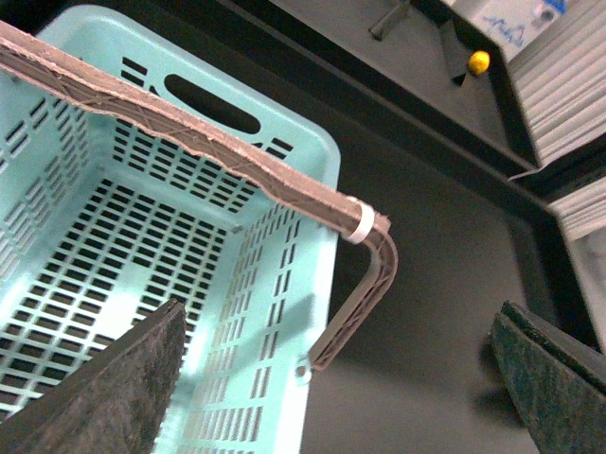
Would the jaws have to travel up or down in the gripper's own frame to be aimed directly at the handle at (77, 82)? Up.
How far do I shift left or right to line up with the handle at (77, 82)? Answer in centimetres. Left 11.0 cm.
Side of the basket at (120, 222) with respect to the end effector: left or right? Left.
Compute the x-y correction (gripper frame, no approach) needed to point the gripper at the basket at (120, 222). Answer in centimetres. Left 22.6 cm, then down 14.7 cm.
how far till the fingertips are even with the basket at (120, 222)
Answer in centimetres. About 32.0 cm.
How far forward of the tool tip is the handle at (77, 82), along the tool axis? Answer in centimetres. About 10.3 cm.
